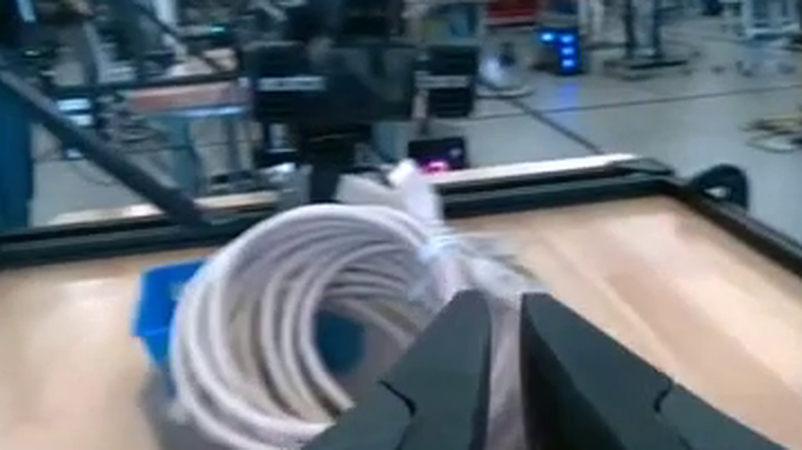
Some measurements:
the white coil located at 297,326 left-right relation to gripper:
left
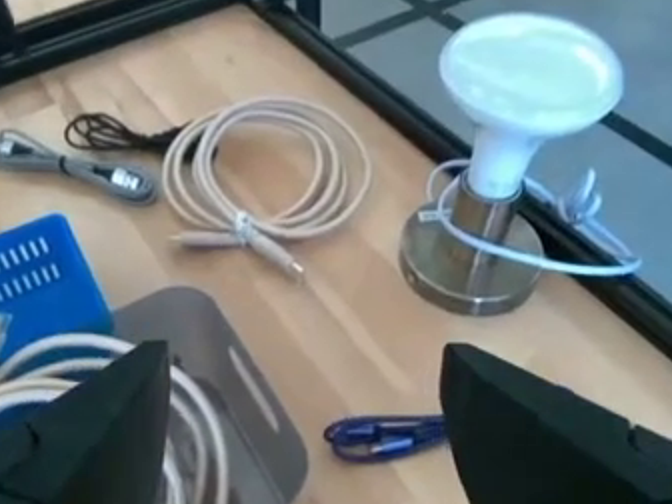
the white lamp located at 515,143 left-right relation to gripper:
right
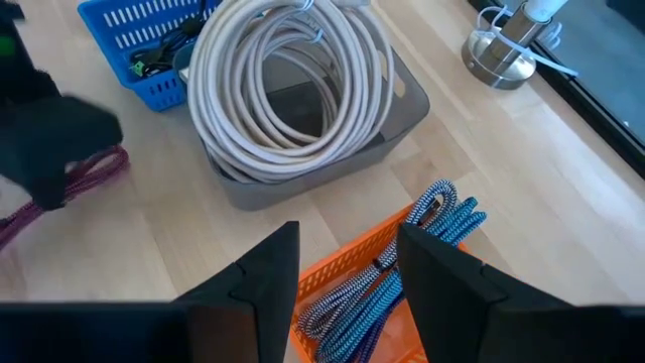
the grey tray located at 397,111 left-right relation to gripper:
right
